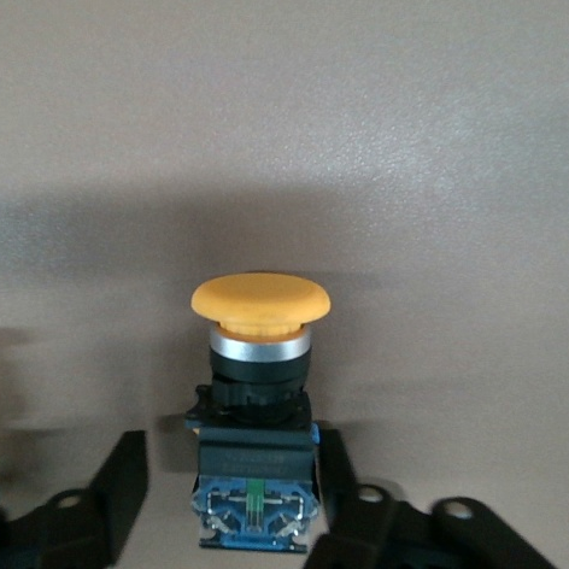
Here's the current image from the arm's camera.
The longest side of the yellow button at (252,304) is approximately 3.9 cm.
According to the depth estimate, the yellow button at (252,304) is 12.8 cm from the camera.
